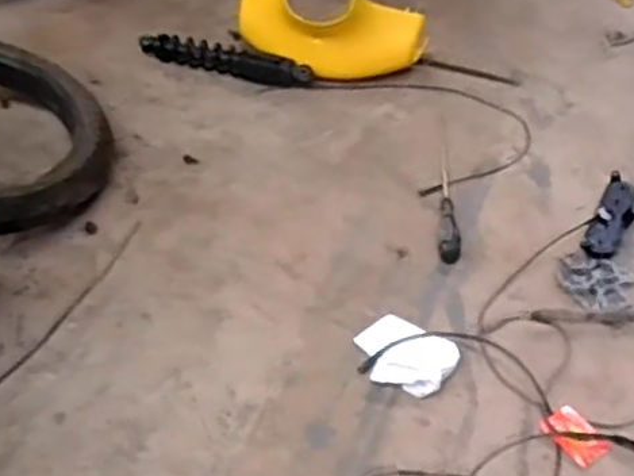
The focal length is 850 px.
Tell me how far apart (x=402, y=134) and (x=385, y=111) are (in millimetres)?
55

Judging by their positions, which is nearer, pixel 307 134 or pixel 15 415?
pixel 15 415

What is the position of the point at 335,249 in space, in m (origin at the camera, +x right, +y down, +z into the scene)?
(0.024, 0.015, 1.081)

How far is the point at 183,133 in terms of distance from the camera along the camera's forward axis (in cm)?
126.3

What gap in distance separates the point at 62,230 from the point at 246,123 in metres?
0.31

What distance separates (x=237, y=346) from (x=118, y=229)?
25.9 cm

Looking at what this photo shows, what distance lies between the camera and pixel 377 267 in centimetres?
106.7

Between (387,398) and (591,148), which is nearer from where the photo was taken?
(387,398)

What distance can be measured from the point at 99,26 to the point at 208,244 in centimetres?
54.0

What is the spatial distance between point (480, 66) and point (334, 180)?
371 mm

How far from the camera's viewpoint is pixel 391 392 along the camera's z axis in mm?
937

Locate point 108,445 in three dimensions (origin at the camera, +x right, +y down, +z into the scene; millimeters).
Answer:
(-212, 212, 881)

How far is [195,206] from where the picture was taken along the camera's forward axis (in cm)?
114.3

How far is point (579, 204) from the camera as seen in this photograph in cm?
115.8

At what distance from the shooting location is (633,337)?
3.222 ft

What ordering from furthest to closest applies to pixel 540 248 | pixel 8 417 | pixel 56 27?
pixel 56 27
pixel 540 248
pixel 8 417

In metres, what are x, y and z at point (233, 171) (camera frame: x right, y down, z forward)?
(-0.114, -0.091, 1.196)

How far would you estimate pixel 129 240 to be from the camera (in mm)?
1110

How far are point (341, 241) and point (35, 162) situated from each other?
0.44 metres

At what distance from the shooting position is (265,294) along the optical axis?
1028 mm

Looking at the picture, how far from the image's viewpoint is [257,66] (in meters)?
1.31

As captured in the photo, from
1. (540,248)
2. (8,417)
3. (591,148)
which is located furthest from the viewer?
(591,148)

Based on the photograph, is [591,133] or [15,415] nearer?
[15,415]
